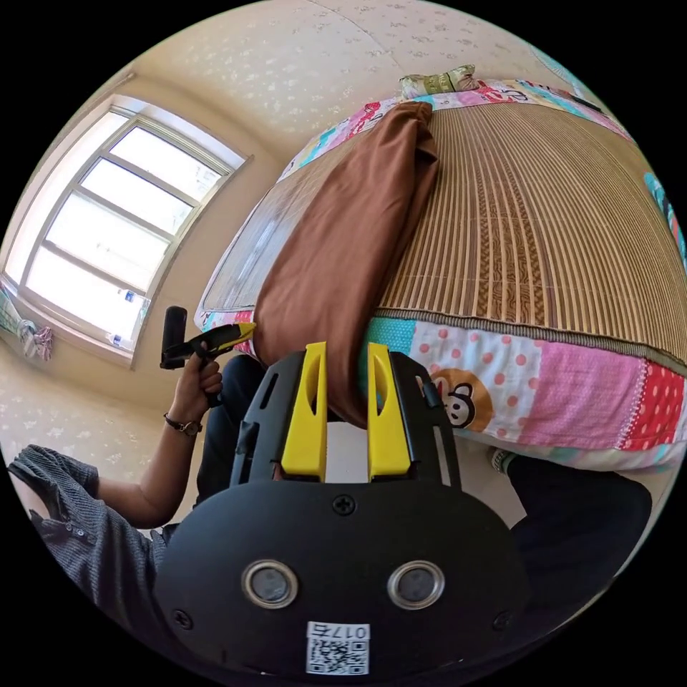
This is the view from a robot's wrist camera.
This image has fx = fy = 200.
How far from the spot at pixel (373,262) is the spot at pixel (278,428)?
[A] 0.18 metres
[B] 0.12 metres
[A]
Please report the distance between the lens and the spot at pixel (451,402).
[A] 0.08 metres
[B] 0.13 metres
[B]
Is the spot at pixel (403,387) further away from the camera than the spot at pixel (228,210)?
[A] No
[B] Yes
[A]
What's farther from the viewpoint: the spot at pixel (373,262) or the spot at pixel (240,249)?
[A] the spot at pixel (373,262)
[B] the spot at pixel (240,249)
[B]
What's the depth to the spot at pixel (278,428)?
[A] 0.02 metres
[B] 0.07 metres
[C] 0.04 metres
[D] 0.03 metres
[B]
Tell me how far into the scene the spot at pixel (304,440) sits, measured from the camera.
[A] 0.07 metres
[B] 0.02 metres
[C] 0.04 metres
[A]
